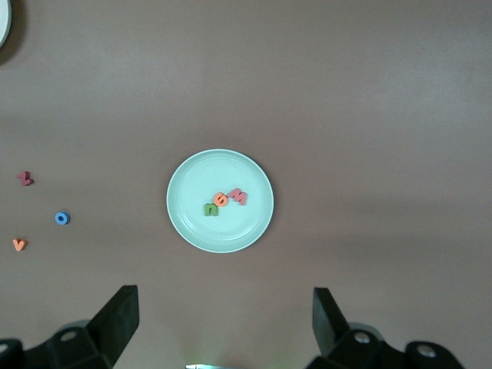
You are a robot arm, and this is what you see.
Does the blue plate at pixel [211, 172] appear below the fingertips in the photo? No
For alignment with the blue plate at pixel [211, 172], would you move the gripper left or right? Left
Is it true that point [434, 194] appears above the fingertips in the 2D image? Yes
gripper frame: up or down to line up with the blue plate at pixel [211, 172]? Up
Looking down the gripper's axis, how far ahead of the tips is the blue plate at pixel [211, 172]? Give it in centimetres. 40.1 centimetres
